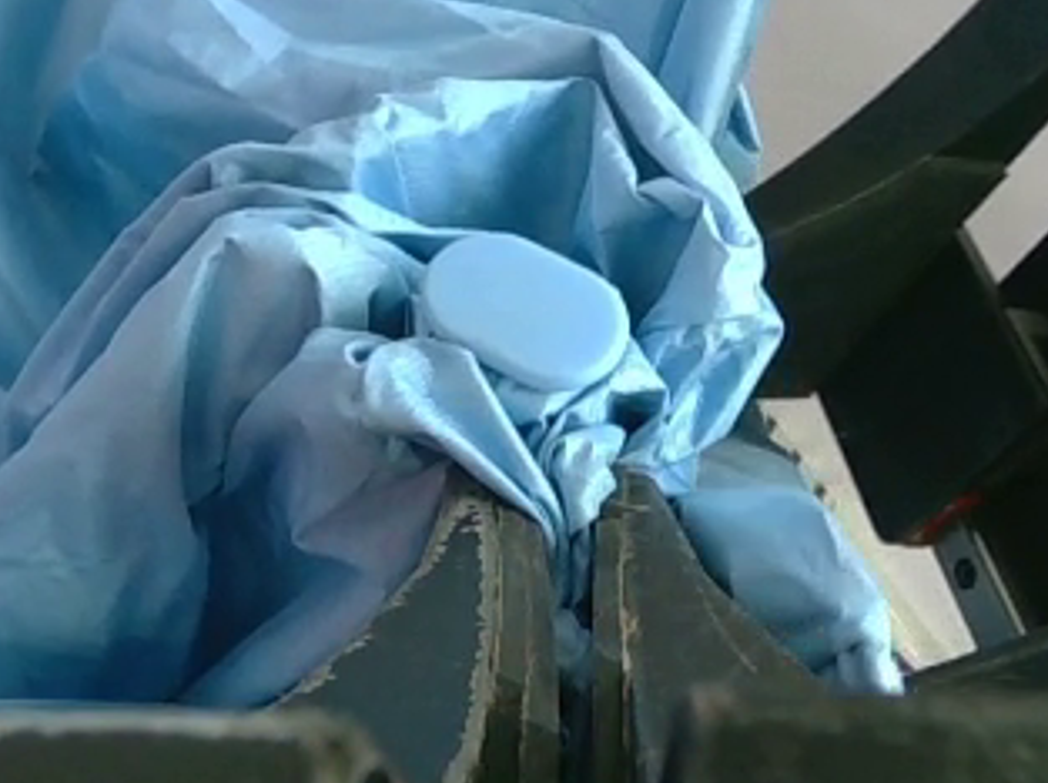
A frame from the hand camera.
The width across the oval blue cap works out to 0.9 in.
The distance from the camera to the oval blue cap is 5.5 in.
